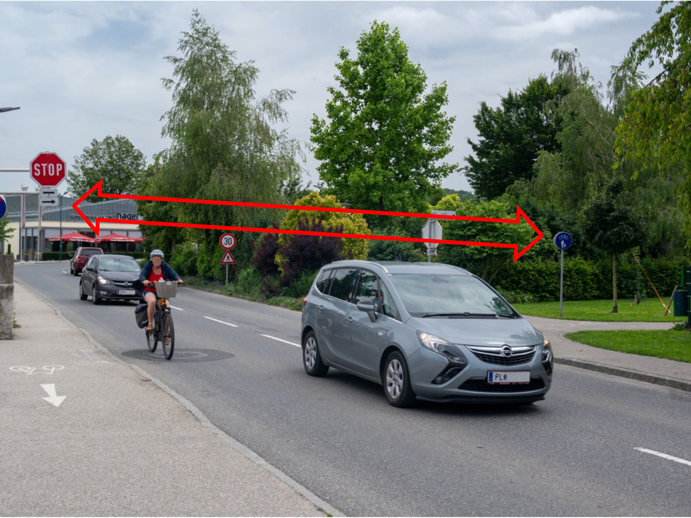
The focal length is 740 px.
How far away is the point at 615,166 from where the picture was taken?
14.8 m

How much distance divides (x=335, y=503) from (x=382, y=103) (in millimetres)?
41586

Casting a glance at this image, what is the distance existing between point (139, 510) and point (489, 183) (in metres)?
49.6

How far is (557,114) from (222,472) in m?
39.4

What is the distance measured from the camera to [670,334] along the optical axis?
54.7 ft

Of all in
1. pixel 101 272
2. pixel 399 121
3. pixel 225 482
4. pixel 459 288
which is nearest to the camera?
pixel 225 482

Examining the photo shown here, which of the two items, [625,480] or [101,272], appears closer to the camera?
[625,480]

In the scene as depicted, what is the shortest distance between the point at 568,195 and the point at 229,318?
25.3 metres

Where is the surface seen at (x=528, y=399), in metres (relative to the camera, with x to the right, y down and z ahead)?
(2.02, 1.56, 8.26)

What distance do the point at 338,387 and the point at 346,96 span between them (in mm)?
38864

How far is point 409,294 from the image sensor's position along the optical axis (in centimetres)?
907

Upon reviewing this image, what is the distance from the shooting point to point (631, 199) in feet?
103

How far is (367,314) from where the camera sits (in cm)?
929

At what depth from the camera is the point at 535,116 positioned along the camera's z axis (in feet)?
163

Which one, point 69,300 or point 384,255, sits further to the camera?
point 384,255

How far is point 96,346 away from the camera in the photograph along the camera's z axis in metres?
13.0

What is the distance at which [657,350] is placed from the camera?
13.9m

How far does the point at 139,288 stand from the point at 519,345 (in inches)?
292

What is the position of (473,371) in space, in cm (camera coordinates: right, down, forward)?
(135, 119, 788)

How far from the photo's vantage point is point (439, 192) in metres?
50.6

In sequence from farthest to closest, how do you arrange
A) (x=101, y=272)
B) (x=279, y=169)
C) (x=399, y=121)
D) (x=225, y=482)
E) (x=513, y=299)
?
(x=399, y=121) → (x=279, y=169) → (x=513, y=299) → (x=101, y=272) → (x=225, y=482)

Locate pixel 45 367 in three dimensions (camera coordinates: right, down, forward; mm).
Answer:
(-4234, 1528, 10392)

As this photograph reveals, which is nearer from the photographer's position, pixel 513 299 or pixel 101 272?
pixel 101 272
